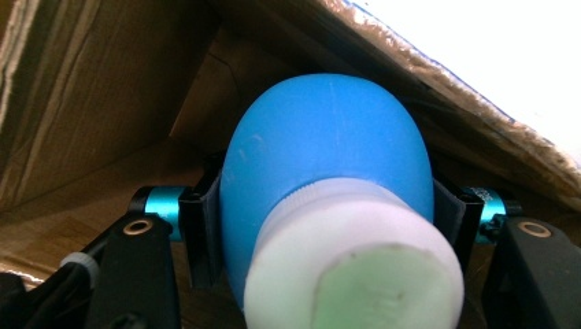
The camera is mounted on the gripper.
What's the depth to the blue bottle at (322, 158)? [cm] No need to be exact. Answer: 8 centimetres
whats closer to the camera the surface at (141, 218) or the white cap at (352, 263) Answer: the white cap at (352, 263)
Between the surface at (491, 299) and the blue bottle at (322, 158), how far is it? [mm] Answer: 58 millimetres
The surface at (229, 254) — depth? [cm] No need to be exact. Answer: 9 centimetres
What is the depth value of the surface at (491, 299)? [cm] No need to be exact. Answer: 8 centimetres
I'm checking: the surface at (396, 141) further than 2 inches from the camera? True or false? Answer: true
